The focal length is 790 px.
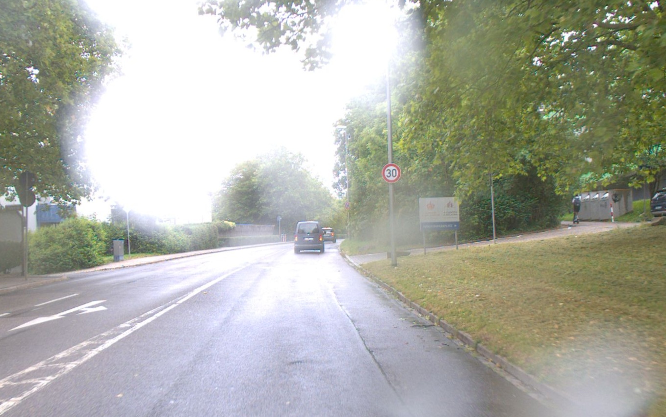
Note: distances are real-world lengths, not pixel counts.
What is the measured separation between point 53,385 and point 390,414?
3.43 m

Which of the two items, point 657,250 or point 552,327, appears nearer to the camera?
point 552,327

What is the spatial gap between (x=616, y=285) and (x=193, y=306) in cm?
796

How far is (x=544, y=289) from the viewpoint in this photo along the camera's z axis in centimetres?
1428

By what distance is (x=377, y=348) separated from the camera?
10280 millimetres

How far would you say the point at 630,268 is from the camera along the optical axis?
16047mm

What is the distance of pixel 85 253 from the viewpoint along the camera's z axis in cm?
3937

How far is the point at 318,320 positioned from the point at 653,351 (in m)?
6.29

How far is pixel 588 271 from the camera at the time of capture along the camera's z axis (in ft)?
54.0

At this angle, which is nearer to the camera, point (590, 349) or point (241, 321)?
point (590, 349)

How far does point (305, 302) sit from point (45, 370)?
27.2 ft

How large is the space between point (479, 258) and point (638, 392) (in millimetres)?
17453

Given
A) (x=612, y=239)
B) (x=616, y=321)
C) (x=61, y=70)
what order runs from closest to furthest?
(x=616, y=321) → (x=61, y=70) → (x=612, y=239)

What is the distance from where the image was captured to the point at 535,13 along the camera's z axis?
25.9 ft

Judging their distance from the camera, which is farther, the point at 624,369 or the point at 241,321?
the point at 241,321

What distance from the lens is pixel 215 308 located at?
51.1 ft

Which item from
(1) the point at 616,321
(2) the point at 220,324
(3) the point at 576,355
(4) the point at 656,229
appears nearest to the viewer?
(3) the point at 576,355

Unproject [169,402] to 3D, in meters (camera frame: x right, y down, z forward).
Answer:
(-1.46, 1.65, 7.01)

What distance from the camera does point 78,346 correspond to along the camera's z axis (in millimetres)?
10411

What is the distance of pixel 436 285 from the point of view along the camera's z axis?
16900 mm

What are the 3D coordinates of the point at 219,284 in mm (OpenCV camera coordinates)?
(-3093, 1979, 21473)

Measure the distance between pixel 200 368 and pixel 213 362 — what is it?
30 centimetres

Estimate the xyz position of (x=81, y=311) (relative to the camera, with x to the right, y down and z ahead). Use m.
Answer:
(-4.95, 1.93, 15.33)
